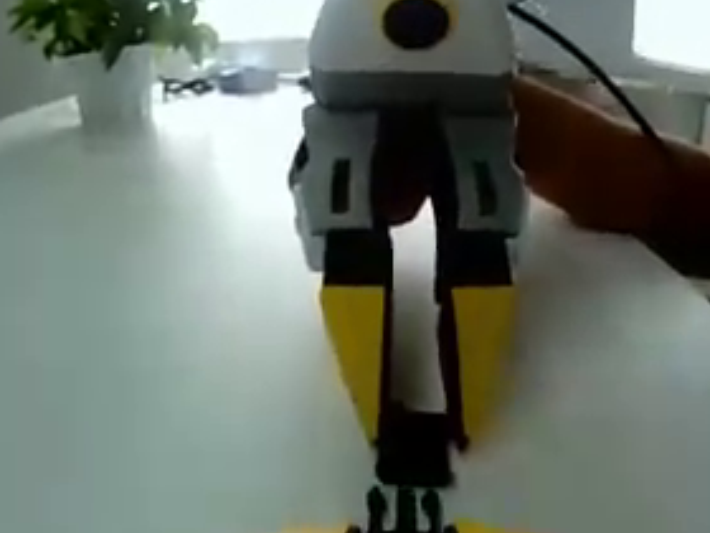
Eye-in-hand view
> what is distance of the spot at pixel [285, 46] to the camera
2044 mm.
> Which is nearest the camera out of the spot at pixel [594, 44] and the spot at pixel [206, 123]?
The spot at pixel [206, 123].
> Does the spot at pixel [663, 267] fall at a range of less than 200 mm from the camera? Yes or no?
No.
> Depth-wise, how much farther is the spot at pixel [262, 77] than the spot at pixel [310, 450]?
997 mm.
